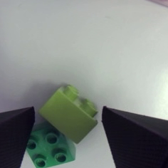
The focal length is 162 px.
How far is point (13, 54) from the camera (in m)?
0.127
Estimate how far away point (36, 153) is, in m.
0.107
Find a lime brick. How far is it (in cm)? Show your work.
Location: (68, 114)
Edge pixels: (52, 95), (90, 130)
Size in pixels = sqrt((90 - 52)^2 + (130 - 95)^2) = 52 px
True size ≈ 3.5 cm
Depth = focal length * true size / size in pixels = 162 * 3.5 / 52 = 10.9 cm
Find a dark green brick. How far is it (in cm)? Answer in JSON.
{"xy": [52, 147], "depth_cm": 10.6}
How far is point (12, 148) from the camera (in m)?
0.076
